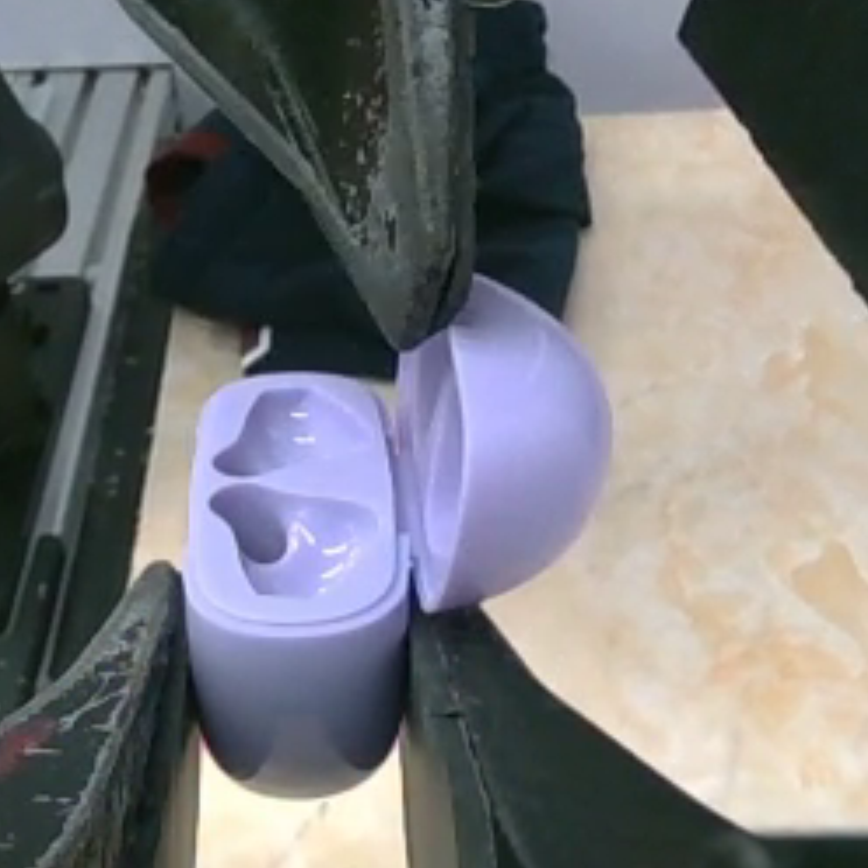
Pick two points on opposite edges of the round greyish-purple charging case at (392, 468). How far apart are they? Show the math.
Physical size ≈ 4.7 cm
Endpoints: (198, 694), (534, 305)
Size in the image = √((534 - 198)² + (694 - 305)²) = 514 px
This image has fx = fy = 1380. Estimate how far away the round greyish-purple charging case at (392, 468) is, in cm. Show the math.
Distance from the camera = focal length · physical size / size in the image = 1380 · 4.7 / 514 = 12.6 cm
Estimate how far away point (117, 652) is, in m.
0.117
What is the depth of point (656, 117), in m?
0.702
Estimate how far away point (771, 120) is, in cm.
17.6
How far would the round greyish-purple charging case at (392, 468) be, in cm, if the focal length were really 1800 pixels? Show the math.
Distance from the camera = focal length · physical size / size in the image = 1800 · 4.7 / 514 = 16.5 cm
